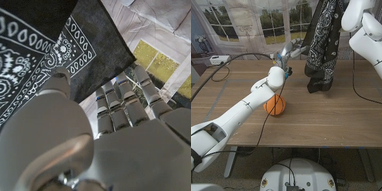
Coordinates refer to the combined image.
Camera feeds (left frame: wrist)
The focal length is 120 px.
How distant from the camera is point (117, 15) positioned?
0.467 metres

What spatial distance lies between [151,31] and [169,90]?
19.4cm

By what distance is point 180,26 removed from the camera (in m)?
0.347

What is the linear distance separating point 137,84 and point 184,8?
25.2 cm

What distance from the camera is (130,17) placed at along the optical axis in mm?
438

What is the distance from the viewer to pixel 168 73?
0.369 meters

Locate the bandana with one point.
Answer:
(4,63)

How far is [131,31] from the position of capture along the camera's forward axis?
1.420 feet

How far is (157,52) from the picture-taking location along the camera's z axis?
0.385 metres

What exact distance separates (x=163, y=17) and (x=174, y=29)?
0.052m

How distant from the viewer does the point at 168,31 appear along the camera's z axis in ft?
1.196

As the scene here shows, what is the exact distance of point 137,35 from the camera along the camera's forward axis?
418 mm

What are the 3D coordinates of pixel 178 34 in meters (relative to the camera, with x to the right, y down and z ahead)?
(0.261, -0.176, 0.351)

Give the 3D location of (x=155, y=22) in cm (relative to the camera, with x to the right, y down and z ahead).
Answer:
(20.5, -22.8, 38.5)
